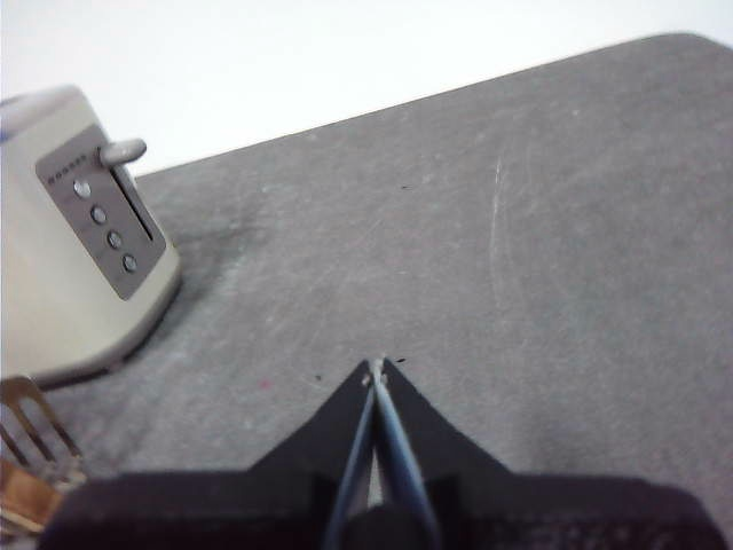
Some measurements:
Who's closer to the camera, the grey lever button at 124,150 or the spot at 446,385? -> That would be the spot at 446,385.
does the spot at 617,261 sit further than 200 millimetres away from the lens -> yes
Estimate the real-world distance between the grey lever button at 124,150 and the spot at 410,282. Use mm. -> 226 millimetres
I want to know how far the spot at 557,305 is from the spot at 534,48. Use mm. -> Estimated: 512 millimetres.
